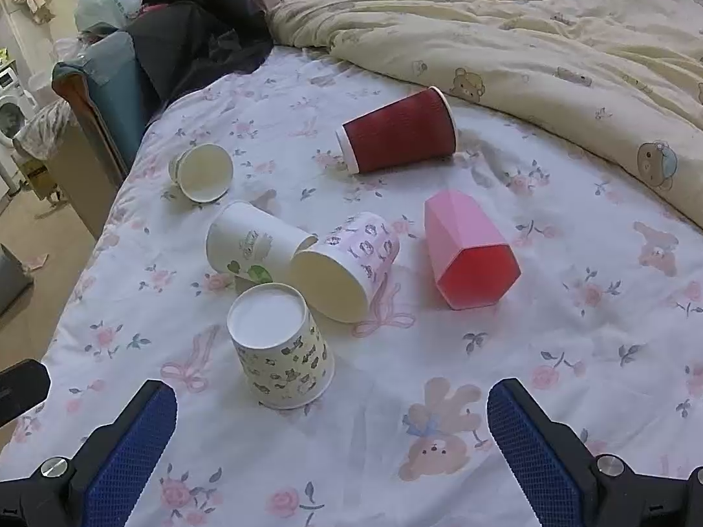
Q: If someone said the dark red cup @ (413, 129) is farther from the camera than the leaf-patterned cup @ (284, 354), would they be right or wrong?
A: right
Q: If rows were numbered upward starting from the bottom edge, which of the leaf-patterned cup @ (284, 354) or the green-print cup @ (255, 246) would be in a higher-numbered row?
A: the green-print cup
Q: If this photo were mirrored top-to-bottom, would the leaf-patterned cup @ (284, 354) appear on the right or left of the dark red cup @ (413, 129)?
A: left
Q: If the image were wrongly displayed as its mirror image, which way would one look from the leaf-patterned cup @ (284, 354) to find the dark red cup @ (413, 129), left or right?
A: left
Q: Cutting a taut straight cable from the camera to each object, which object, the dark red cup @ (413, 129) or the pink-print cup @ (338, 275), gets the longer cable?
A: the dark red cup
